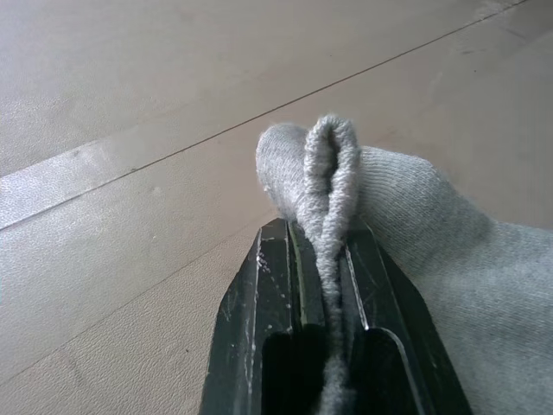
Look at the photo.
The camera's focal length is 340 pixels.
Checking: how far is the spot at pixel (473,327) from my camera right now? Answer in meters.
0.081
How far does the spot at pixel (455,34) lie from the point of view of this shot? Answer in meters.
0.186
Between the spot at pixel (246,67) and the spot at pixel (123,160), which is further from where the shot was taken?
spot at pixel (246,67)
How far off is the spot at pixel (91,116) from whoever took this picture? Answer in meters.
0.127
the depth at the spot at pixel (193,62)? Answer in meters.
0.150
Estimate how far the spot at pixel (346,245) lies from the spot at pixel (455,34) in the physical scene. Answer in meters.
0.175
Estimate how far from the lens the spot at pixel (346,245) is. Answer in meters.
0.071
Say how far the spot at pixel (123,160) is from the spot at pixel (91,116). Answer in meters.
0.027
